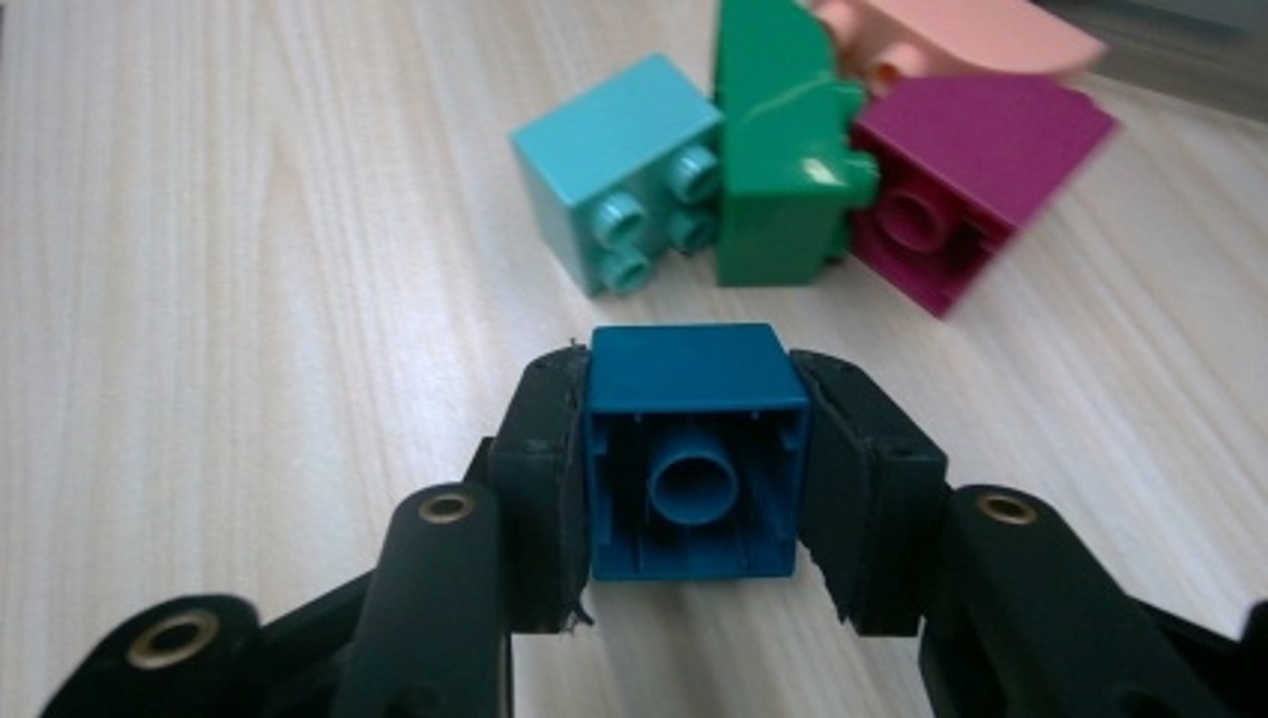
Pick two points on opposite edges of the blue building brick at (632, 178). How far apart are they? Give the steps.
True size: about 3.3 cm
Edge pixels: (586, 95), (670, 246)
Size in pixels = sqrt((670 - 586)^2 + (246 - 95)^2) = 173 px
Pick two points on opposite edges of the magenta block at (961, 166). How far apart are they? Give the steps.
True size: about 3.1 cm
Edge pixels: (885, 97), (1025, 223)
Size in pixels = sqrt((1025 - 885)^2 + (223 - 97)^2) = 188 px
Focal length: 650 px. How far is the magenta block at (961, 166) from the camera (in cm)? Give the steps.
Distance from the camera = focal length * true size / size in pixels = 650 * 3.1 / 188 = 10.7 cm
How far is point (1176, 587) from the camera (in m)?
0.106
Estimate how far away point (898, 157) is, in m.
0.106
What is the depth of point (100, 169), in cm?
15.3
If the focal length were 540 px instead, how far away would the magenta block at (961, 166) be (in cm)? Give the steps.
Distance from the camera = focal length * true size / size in pixels = 540 * 3.1 / 188 = 8.9 cm
